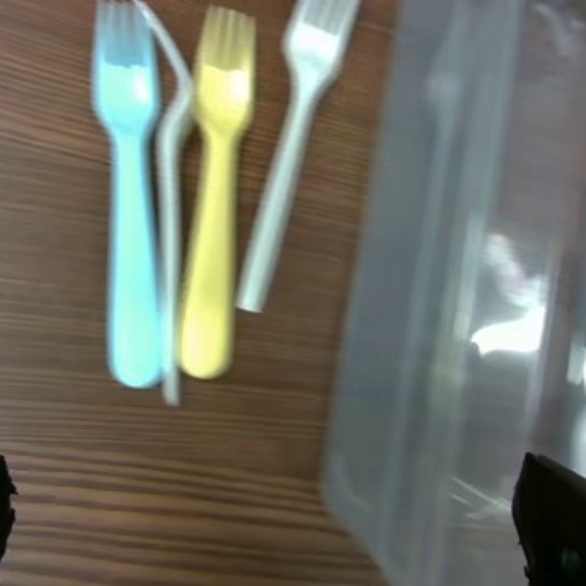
If a tool sweeps the yellow fork at (225, 62) leftward in the camera image, does the yellow fork at (225, 62) get closer to the thin white fork at (313, 48)?
Answer: No
If only the left half of the picture were blacked out, would the blue fork at (124, 90) be mostly blacked out too?
Answer: Yes
For a vector drawn from the blue fork at (124, 90) to the thin white fork at (313, 48) in image coordinates, does its horizontal component point right or left?
Answer: Right
